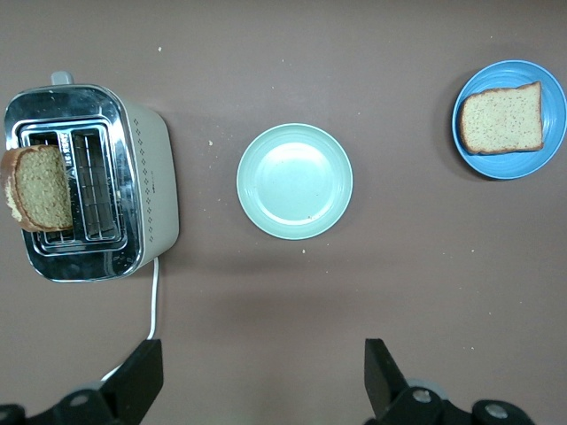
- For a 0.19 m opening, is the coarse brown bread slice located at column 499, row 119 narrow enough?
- yes
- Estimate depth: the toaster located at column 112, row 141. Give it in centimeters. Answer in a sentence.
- The toaster located at column 112, row 141 has a depth from the camera of 41.9 cm.
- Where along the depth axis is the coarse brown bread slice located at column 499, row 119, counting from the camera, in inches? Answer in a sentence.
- Seen from the camera, the coarse brown bread slice located at column 499, row 119 lies at a depth of 22.6 in.
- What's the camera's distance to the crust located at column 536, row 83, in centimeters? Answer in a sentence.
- The depth of the crust located at column 536, row 83 is 56.9 cm.
